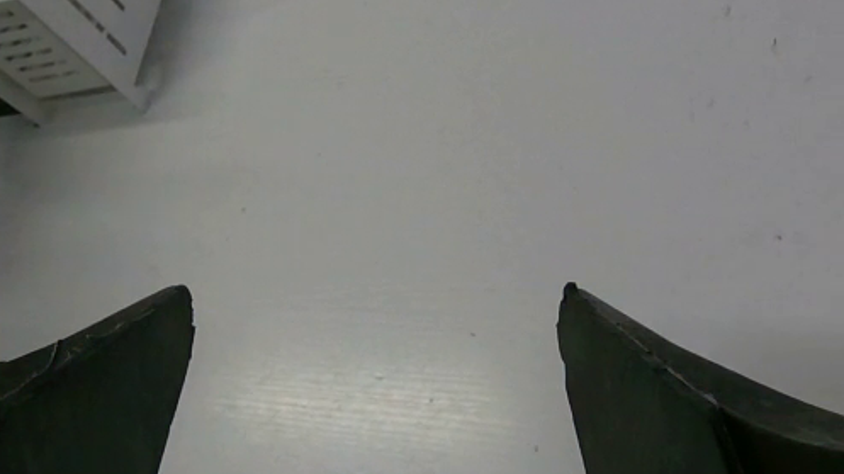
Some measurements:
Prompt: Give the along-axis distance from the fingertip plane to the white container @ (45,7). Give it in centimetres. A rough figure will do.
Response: 31 cm from the fingertips.

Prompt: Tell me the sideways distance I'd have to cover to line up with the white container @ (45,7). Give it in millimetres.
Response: 234 mm to the left or so.

